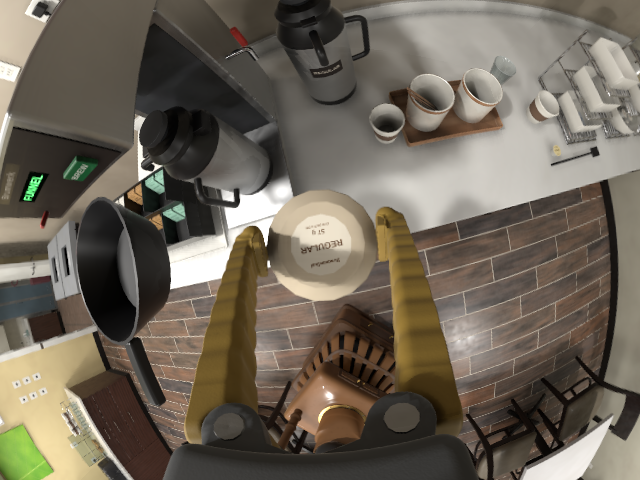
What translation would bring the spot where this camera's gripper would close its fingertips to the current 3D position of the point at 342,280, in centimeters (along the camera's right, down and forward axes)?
(2.0, 4.0, -1.3)

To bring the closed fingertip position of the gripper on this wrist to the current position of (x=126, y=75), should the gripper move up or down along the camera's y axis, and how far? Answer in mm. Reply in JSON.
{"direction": "up", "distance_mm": 166}

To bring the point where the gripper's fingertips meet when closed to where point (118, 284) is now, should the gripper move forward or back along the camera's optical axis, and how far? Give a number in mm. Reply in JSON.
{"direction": "forward", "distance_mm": 41}

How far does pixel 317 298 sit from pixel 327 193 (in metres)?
0.100

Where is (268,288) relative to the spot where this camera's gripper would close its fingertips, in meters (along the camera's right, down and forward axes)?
(-0.358, 0.339, 1.425)

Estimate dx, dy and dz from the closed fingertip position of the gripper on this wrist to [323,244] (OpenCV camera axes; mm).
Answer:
(3, 7, -11)

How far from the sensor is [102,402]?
1.586m

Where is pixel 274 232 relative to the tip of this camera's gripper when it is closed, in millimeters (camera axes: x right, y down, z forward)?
(-43, -4, -4)

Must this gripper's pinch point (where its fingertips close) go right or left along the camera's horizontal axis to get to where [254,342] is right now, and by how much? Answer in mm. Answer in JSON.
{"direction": "left", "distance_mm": 34}

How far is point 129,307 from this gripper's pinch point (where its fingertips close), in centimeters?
28.9

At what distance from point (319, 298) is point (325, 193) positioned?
9.9 centimetres

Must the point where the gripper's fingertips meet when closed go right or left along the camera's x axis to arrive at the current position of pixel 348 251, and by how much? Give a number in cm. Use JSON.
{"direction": "right", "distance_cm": 2.5}

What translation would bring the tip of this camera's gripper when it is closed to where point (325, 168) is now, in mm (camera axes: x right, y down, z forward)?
(15, -195, 427)

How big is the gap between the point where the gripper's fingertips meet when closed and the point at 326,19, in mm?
436

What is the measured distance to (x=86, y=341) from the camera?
2.103m

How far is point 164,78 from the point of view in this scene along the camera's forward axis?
33.2cm

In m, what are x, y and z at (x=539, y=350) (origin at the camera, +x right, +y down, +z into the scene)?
(1.689, 0.850, 1.217)

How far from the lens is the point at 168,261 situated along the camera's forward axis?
25.1 centimetres

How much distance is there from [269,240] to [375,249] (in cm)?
10.1

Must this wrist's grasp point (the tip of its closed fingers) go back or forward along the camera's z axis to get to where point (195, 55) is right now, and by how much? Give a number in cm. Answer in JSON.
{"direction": "forward", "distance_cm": 7.8}
